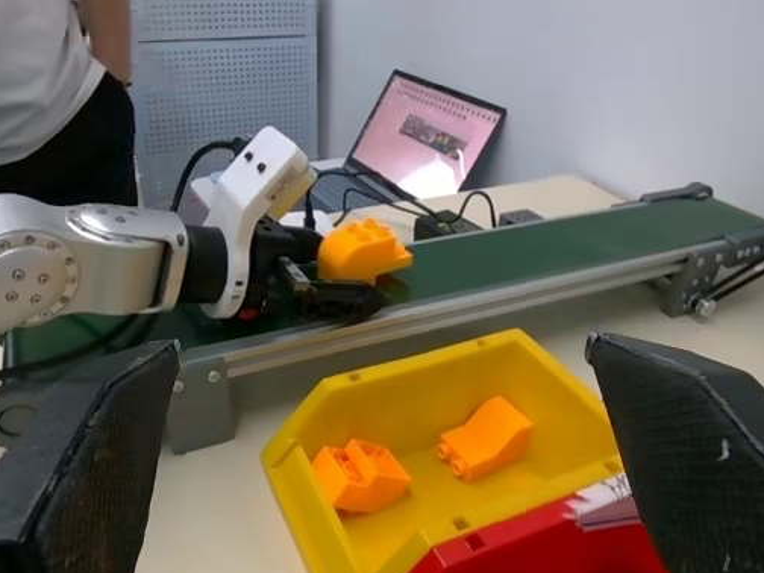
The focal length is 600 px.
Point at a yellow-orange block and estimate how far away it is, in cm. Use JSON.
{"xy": [491, 440], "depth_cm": 37.1}
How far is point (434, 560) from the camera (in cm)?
24.1
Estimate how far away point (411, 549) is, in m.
0.251
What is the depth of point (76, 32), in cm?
80.0
